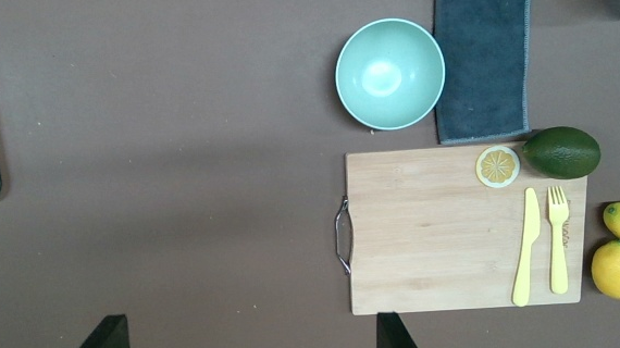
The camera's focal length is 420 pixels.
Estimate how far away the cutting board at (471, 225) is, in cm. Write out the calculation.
Physical size ≈ 32.5 cm
Endpoints: (353, 232), (583, 220)
Size in pixels = √((583 − 353)² + (232 − 220)²) = 230 px
Depth = focal length × physical size ÷ size in pixels = 420 × 32.5 ÷ 230 = 59.3 cm
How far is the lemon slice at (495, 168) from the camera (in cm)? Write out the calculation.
Physical size ≈ 5.7 cm
Endpoints: (482, 182), (513, 151)
Size in pixels = √((513 − 482)² + (182 − 151)²) = 44 px
Depth = focal length × physical size ÷ size in pixels = 420 × 5.7 ÷ 44 = 54.4 cm
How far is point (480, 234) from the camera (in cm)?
58.9
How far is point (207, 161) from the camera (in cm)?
58.3
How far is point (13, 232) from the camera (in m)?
0.601
